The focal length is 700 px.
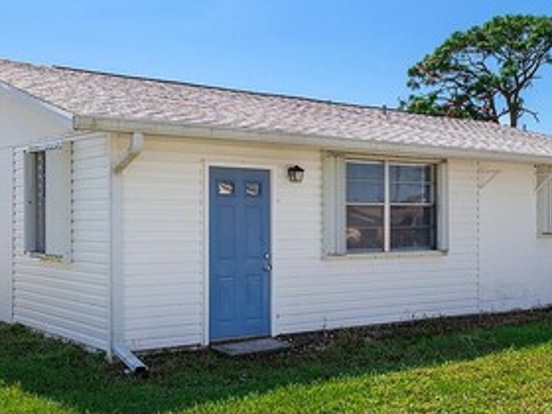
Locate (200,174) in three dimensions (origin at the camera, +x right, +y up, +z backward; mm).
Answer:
(-831, 373, -8388)

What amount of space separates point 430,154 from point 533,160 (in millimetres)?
2166

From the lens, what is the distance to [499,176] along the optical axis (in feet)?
35.1

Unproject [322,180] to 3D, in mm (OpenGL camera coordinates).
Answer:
(622, 344, -9179)

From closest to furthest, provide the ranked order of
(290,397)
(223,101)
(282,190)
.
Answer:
1. (290,397)
2. (282,190)
3. (223,101)

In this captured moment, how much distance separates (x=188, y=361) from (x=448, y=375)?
276cm

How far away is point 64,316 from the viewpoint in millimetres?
9140

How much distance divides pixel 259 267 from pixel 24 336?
3.12 metres

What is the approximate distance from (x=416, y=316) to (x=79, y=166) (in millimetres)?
4872

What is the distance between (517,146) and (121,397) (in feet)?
25.2

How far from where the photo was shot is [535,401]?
5568mm

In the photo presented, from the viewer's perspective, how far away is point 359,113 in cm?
1247

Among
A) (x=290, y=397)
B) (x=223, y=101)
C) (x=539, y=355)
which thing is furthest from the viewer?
(x=223, y=101)

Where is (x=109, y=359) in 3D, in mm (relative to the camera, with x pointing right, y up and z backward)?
(-1700, -1609, -7842)

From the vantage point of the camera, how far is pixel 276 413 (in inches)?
217

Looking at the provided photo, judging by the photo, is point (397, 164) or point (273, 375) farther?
point (397, 164)

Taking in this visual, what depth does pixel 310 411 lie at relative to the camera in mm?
5542

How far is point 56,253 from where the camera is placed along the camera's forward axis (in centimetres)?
908

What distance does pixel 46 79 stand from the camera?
9.86 m

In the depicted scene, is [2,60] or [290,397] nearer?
[290,397]

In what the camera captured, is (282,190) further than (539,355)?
Yes

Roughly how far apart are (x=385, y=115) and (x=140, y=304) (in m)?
6.62

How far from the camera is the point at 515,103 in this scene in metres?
31.3
